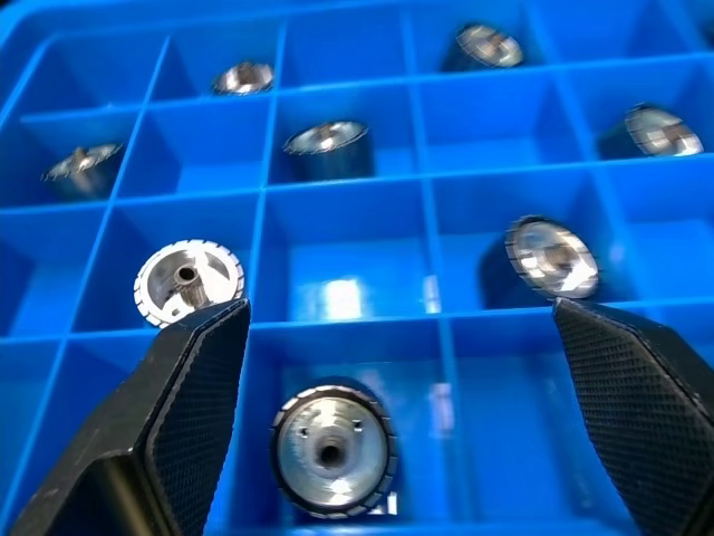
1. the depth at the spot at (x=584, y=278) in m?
approx. 0.134 m
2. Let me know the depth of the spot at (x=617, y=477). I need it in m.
approx. 0.078 m
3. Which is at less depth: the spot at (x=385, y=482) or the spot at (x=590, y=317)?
the spot at (x=590, y=317)
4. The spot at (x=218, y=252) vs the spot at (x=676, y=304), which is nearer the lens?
the spot at (x=676, y=304)
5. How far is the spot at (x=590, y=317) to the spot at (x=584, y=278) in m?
approx. 0.054 m
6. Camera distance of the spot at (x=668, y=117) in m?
approx. 0.163 m
